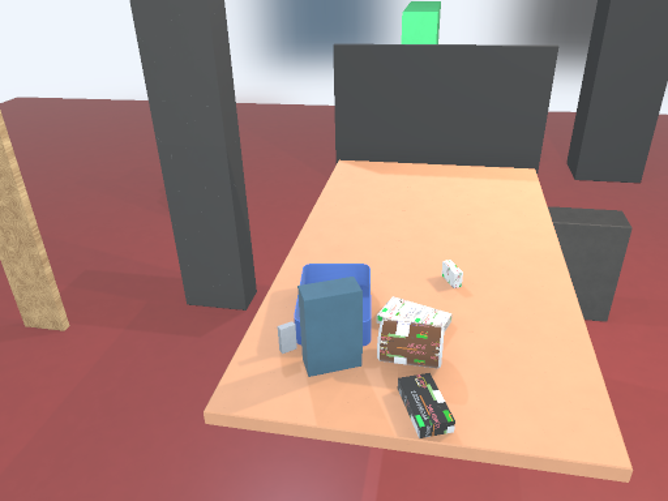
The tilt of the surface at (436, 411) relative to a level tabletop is 0 degrees.
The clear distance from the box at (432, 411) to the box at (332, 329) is 8.1 centimetres.
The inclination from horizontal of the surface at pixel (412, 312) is 0 degrees.
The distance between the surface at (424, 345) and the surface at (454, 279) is 28.2 centimetres.
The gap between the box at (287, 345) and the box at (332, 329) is 3.3 centimetres.
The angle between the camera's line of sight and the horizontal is 29 degrees.
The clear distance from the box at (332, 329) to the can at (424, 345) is 2.5 centimetres.
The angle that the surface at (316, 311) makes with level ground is 90 degrees.
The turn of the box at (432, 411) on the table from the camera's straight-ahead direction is 11 degrees.
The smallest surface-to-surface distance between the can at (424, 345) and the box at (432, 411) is 2.0 centimetres.
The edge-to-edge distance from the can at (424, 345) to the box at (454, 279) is 21.1 centimetres.
